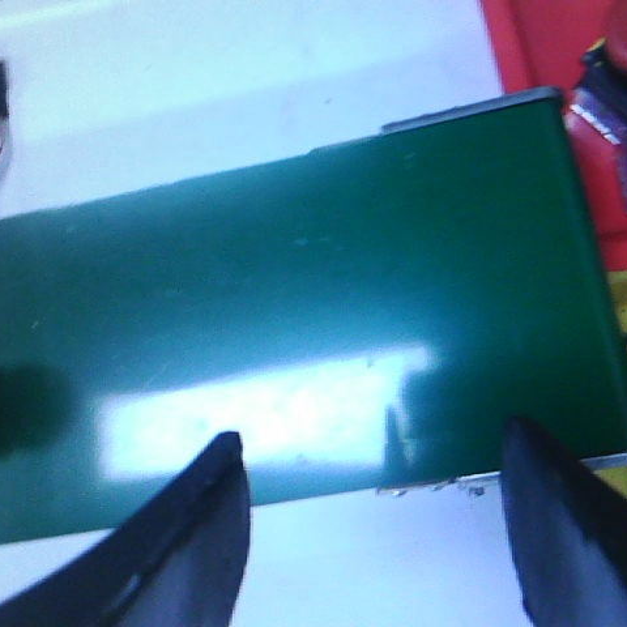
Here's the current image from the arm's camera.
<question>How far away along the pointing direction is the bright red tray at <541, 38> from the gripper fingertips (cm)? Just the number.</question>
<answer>27.9</answer>
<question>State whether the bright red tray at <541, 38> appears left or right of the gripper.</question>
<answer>right</answer>
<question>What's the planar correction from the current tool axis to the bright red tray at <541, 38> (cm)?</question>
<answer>right by 8.9 and up by 8.0</answer>
